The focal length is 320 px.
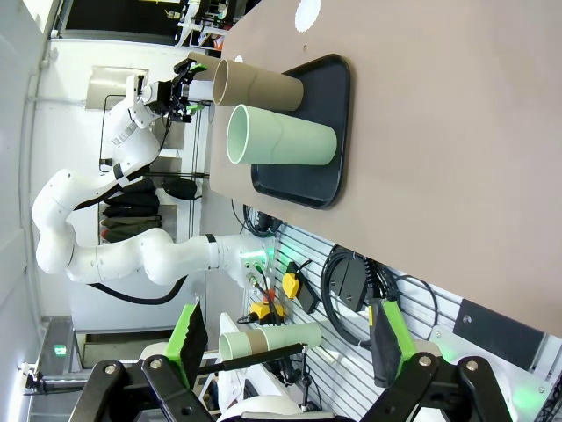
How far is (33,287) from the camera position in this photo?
3273 mm

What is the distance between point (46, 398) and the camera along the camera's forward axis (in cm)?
223.6

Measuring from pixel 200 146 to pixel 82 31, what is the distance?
242.4cm

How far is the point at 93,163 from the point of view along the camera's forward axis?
355.6 centimetres

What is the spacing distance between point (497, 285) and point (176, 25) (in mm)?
4676

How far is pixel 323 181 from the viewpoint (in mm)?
528

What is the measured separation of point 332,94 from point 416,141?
20.0 cm

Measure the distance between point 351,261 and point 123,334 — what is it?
486.9 centimetres

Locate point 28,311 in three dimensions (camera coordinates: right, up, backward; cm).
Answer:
(-329.7, -118.8, -304.0)

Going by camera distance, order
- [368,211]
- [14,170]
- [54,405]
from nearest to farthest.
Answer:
[368,211], [54,405], [14,170]

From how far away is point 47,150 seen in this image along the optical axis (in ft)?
10.609

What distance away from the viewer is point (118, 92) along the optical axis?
3.490 metres

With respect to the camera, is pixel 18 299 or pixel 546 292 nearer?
pixel 546 292

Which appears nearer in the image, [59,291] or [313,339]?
[313,339]

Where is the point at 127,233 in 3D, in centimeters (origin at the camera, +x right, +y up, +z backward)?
(-192.5, -16.6, -363.0)

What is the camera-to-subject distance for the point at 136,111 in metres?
0.661

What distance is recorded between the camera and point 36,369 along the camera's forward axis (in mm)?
2658

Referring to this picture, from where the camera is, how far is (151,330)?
4245 millimetres

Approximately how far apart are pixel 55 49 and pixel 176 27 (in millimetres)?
1725

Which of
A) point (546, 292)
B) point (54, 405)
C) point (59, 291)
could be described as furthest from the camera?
point (59, 291)

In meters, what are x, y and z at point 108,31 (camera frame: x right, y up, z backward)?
(-2.334, 2.534, -3.257)

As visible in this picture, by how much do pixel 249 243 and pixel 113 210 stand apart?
3.181 meters

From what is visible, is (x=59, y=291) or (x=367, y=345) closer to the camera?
(x=367, y=345)
